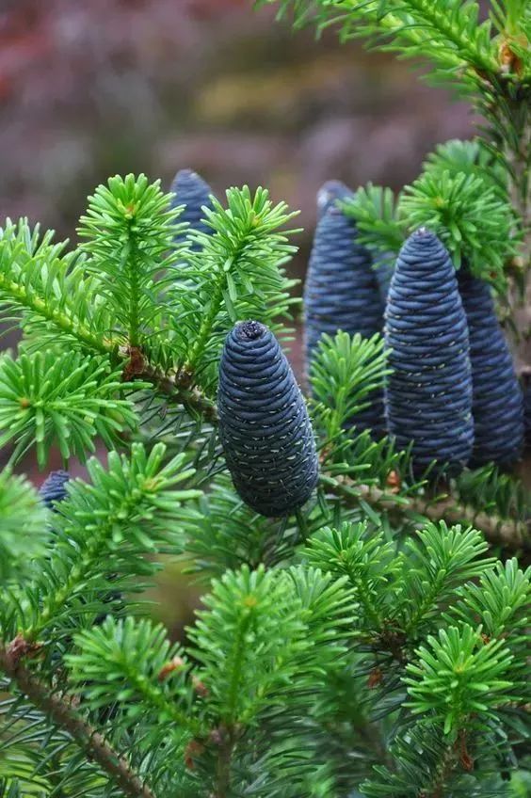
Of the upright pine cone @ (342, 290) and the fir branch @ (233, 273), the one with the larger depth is the upright pine cone.
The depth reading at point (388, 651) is 36.1cm.
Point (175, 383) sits 35.7cm from the camera.
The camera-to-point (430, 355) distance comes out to 38.3cm.
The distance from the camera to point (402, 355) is 38.7cm.
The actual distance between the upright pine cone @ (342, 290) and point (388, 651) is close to 12.1cm.
